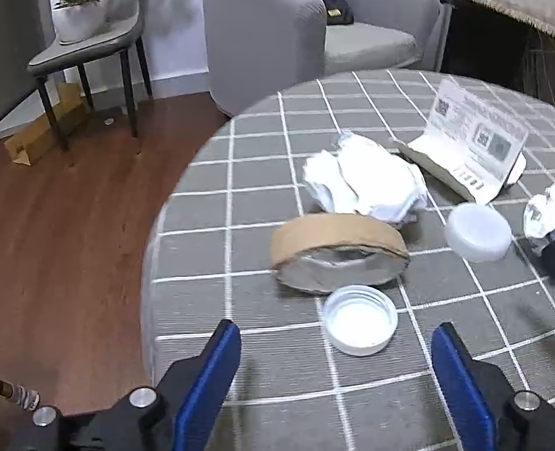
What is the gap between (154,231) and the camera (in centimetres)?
20.5

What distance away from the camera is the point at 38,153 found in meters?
1.290

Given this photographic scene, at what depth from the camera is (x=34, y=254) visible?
914mm

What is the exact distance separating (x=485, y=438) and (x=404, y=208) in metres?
0.115

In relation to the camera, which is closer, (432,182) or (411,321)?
(411,321)

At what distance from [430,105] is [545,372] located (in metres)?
0.265

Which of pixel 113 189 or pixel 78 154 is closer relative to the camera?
pixel 113 189

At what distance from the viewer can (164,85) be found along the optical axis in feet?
5.056

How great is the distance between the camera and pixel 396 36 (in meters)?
1.050

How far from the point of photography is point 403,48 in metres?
1.047

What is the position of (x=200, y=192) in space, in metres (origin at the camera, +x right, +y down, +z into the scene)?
(-0.048, -0.021, 0.222)

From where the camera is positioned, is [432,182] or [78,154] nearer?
[432,182]

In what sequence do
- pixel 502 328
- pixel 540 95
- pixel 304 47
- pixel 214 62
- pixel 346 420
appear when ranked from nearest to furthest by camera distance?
pixel 346 420 < pixel 502 328 < pixel 304 47 < pixel 214 62 < pixel 540 95

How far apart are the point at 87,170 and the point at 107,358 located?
77.5 centimetres

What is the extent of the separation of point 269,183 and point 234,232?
0.045 meters

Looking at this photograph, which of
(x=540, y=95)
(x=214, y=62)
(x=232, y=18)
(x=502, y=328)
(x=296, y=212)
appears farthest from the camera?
(x=540, y=95)

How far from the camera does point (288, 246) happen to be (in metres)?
0.147

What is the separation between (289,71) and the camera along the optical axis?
843mm

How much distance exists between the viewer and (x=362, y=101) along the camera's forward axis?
0.311 meters

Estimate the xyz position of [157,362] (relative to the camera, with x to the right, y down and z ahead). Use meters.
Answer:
(-0.054, 0.059, 0.145)

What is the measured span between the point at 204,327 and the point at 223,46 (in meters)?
1.054

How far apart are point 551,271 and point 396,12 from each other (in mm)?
1278

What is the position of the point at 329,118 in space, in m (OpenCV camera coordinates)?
(0.041, -0.088, 0.286)
